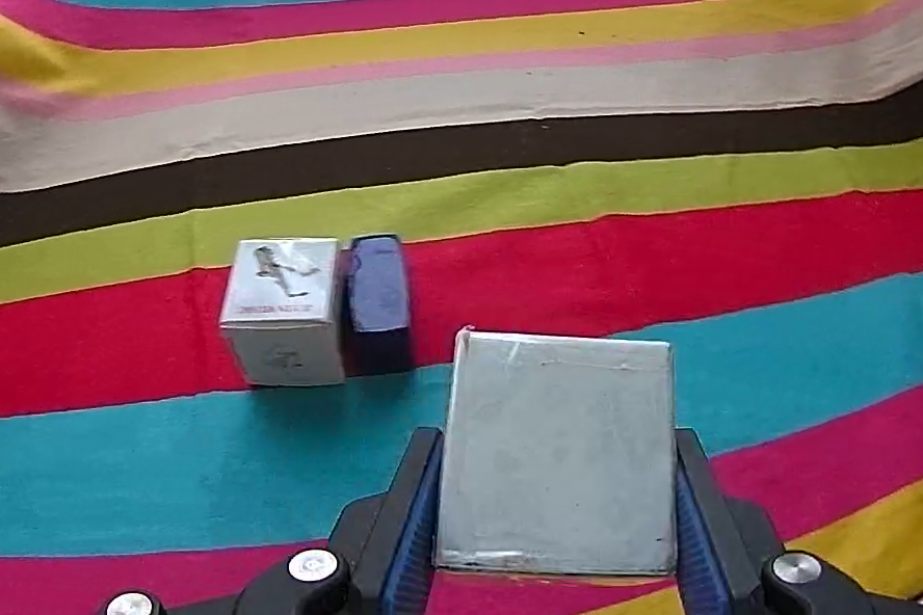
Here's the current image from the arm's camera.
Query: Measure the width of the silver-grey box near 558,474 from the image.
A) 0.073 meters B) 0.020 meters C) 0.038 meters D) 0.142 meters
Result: C
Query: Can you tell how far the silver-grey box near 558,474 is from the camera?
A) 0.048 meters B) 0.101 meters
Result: B
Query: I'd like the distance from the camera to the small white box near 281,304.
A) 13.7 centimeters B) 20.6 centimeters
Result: B
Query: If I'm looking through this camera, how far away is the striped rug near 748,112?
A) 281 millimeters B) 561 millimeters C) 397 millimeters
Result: C
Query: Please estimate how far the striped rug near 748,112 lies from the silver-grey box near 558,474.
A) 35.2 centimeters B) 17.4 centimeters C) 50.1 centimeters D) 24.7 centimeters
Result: A
